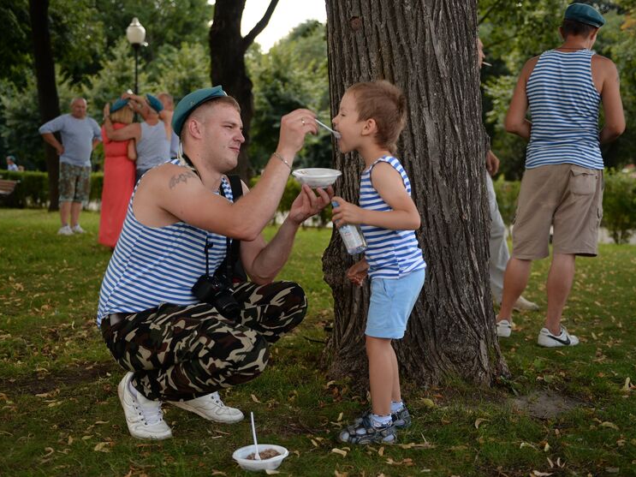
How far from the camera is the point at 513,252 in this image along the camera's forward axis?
5.15 metres

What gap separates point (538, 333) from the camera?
534 cm

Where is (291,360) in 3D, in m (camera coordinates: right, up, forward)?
(-0.16, -0.74, 4.58)

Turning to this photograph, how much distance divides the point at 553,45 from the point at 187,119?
1353 cm

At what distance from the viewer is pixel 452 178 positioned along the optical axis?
12.5 ft

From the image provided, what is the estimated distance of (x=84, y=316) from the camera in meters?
5.89

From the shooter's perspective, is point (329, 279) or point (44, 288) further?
point (44, 288)

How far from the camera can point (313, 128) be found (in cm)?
313

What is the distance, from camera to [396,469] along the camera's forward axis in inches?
119

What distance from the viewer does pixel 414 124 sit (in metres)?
3.77

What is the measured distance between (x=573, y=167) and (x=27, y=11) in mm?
16588

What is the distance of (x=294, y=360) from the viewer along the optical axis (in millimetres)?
4550

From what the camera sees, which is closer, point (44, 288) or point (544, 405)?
point (544, 405)

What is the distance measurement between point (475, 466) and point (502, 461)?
4.8 inches

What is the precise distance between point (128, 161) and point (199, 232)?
5.72 metres

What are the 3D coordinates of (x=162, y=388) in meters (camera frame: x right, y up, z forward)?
(-0.68, -0.66, 3.29)

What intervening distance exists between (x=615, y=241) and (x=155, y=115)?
991cm

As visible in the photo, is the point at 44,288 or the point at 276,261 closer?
the point at 276,261

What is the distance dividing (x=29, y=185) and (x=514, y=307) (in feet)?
61.0

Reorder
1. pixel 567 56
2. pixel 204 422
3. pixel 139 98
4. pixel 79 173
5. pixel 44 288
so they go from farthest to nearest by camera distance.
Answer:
pixel 79 173 > pixel 139 98 > pixel 44 288 > pixel 567 56 > pixel 204 422

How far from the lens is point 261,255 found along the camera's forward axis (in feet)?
12.2

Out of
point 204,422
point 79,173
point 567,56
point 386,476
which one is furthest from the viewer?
point 79,173

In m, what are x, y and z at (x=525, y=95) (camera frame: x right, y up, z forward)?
(1.38, 0.95, 4.98)
